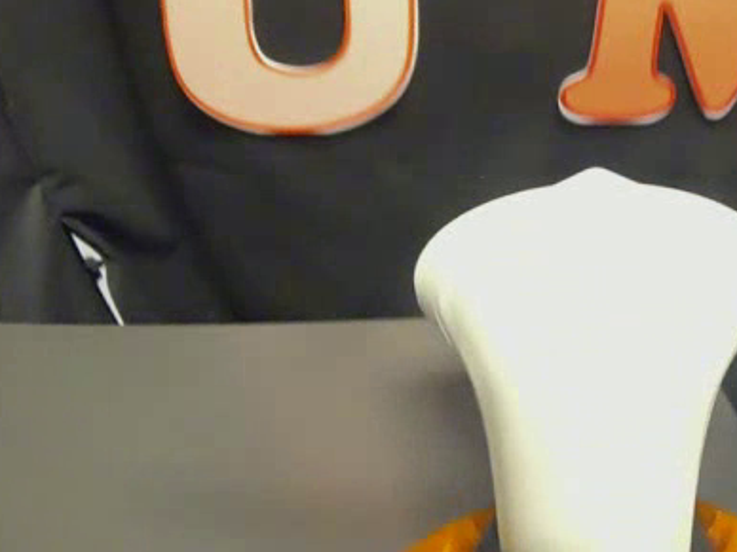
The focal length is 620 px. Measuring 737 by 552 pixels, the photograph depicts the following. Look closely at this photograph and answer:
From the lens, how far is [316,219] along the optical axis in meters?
0.795

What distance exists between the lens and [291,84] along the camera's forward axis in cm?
69.7

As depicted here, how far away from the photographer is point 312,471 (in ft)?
0.890

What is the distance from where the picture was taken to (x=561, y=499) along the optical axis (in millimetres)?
107

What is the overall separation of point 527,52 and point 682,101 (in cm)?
17.7

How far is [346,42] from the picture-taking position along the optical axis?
25.60 inches

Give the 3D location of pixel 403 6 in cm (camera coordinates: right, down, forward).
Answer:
(1.8, -32.5, 61.1)

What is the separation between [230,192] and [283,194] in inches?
3.17

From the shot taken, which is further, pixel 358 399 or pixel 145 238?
pixel 145 238

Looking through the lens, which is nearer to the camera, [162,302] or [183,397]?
[183,397]

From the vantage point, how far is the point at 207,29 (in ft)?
2.228

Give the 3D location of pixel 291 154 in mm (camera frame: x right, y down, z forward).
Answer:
(-100, -165, 750)

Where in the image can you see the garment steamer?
[595, 431]

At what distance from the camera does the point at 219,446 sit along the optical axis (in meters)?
0.288

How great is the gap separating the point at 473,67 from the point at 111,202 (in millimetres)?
570

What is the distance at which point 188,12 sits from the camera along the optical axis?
2.202 feet

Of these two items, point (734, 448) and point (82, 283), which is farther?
point (82, 283)
